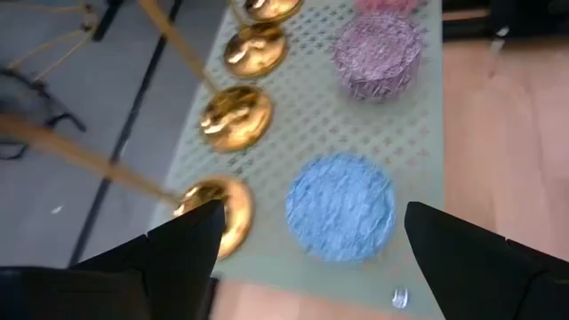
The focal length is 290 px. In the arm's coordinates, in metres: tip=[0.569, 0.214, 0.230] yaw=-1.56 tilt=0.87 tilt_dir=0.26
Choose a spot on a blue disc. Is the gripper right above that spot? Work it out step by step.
Blue disc: at (340, 198)
Going straight down, the gripper lands at: (332, 241)
Gap right in the picture ≈ 0.006 m
Gap up in the picture ≈ 0.023 m
Picture right, in the arm's axes = (cos(yaw), sin(yaw)) = (cos(-1.56), sin(-1.56)) = (0.011, -1.000)
Picture up, in the arm's axes = (-sin(yaw), cos(yaw)) = (1.000, 0.011)
Move = gap right × picture right + gap up × picture up = 0.006 × (0.011, -1.000) + 0.023 × (1.000, 0.011) = (0.023, -0.006) m
New position = tip + move = (0.569, 0.214) + (0.023, -0.006) = (0.592, 0.208) m
Distance to move = √(0.023² + (-0.006)²) = 0.024 m
Lined up (within 0.02 m)? 0.024 ≥ 0.02, so no
